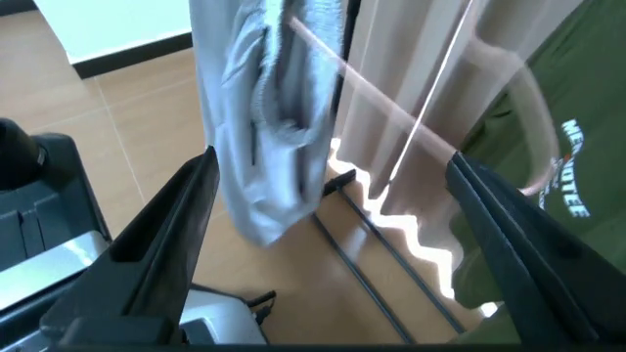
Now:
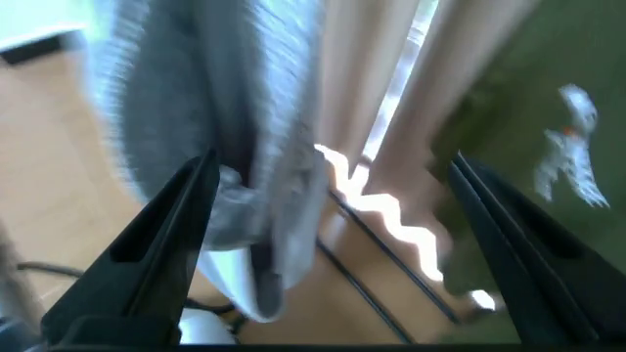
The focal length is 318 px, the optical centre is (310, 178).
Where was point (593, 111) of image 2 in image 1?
[580, 136]
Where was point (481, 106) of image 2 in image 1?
[493, 130]
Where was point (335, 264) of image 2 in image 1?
[354, 274]
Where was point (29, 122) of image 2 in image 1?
[93, 126]
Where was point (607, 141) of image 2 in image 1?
[588, 161]
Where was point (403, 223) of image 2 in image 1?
[421, 239]
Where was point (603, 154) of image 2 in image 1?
[584, 172]
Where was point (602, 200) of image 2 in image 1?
[583, 210]
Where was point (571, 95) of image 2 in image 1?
[564, 123]
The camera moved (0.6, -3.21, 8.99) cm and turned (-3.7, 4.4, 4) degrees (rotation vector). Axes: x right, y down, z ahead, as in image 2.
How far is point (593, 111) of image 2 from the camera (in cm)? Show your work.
In image 1: (580, 136)
Lens distortion: small
Without the rotation = (580, 136) rotated by (3.7, -4.4, -4) degrees = (539, 101)
Parallax in x = 539 − 593 = -54 px
Pixels from centre = 539 − 310 = 229 px
Depth = (focal length × move right − pixels from centre × move ahead) ÷ parallax = (318 × 0.6 − 229 × 8.99) ÷ (-54) = (190.8 − 2058.71) ÷ (-54) = -1867.91 ÷ (-54) = 34.6 cm
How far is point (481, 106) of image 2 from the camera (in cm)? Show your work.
In image 1: (493, 130)
Lens distortion: small
Without the rotation = (493, 130) rotated by (3.7, -4.4, -4) degrees = (460, 100)
Parallax in x = 460 − 481 = -21 px
Pixels from centre = 460 − 310 = 150 px
Depth = (focal length × move right − pixels from centre × move ahead) ÷ parallax = (318 × 0.6 − 150 × 8.99) ÷ (-21) = (190.8 − 1348.5) ÷ (-21) = -1157.7 ÷ (-21) = 55.1 cm
